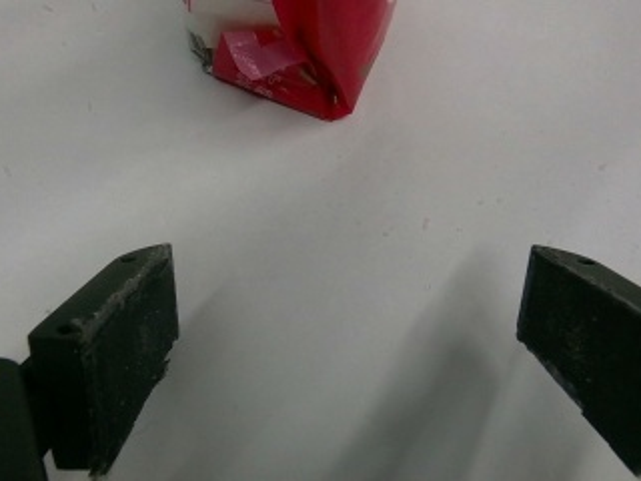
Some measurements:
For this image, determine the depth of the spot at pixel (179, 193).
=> roughly 4.9 inches
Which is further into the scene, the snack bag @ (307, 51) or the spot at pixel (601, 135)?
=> the spot at pixel (601, 135)
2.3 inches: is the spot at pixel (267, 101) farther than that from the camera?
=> yes
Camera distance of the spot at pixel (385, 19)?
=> roughly 4.6 inches
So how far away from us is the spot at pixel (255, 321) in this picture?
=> roughly 4.2 inches
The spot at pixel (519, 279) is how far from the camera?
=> roughly 4.7 inches
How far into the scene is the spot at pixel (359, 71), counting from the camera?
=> roughly 4.9 inches
